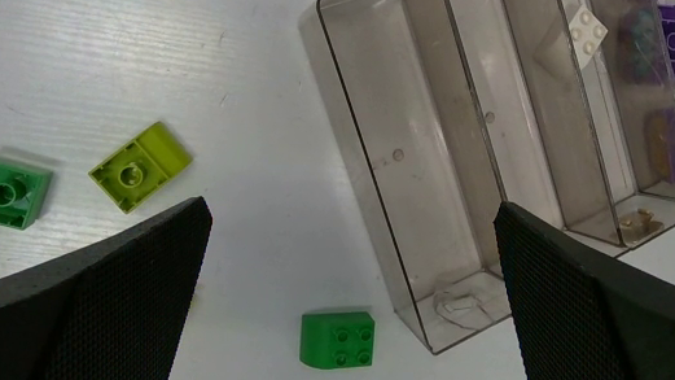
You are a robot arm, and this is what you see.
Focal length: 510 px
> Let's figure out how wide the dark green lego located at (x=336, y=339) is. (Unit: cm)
3.5 centimetres
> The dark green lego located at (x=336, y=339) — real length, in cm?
4.9 centimetres
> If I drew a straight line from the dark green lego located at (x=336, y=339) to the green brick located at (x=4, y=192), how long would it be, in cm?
21.5 centimetres
